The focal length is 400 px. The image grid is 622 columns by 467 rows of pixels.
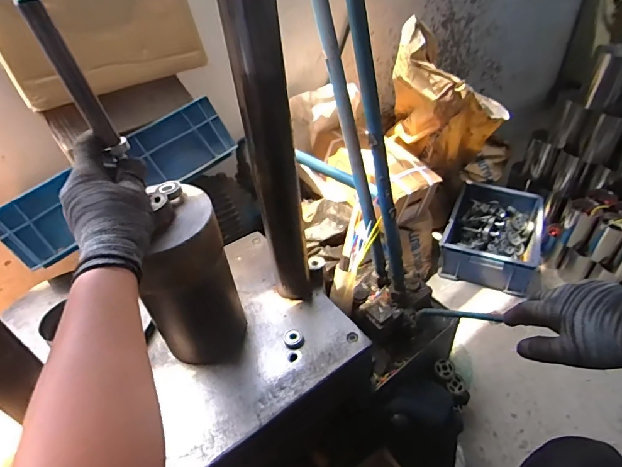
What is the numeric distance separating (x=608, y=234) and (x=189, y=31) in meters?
1.167

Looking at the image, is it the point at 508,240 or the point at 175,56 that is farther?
the point at 508,240

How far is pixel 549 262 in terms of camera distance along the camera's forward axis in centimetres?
123.2

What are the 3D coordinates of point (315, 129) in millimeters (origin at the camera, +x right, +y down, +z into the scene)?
(19, -327, 1263)

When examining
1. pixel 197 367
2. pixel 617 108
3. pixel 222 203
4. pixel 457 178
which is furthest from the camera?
pixel 457 178

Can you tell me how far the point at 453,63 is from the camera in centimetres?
154.4

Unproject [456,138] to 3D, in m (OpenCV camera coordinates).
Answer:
(0.446, -0.289, 1.181)

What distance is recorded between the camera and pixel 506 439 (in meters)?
0.895

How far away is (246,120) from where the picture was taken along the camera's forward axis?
0.525 meters

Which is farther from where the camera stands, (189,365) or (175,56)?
(175,56)

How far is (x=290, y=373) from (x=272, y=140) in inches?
13.90

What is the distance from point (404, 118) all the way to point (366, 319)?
2.621 ft

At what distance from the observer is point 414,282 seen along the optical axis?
0.842 meters

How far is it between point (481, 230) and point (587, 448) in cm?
89.2

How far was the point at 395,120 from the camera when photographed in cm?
141.0

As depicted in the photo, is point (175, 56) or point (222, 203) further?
point (222, 203)

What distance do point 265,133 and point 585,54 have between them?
6.887 feet

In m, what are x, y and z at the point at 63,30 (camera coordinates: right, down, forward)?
(-0.384, -0.317, 0.676)

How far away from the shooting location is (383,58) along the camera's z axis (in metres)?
1.339

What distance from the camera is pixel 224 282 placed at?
0.616 metres

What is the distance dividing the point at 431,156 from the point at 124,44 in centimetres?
89.4

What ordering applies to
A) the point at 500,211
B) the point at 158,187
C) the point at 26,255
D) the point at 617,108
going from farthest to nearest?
1. the point at 500,211
2. the point at 617,108
3. the point at 26,255
4. the point at 158,187

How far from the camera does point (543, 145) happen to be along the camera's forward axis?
128.2cm
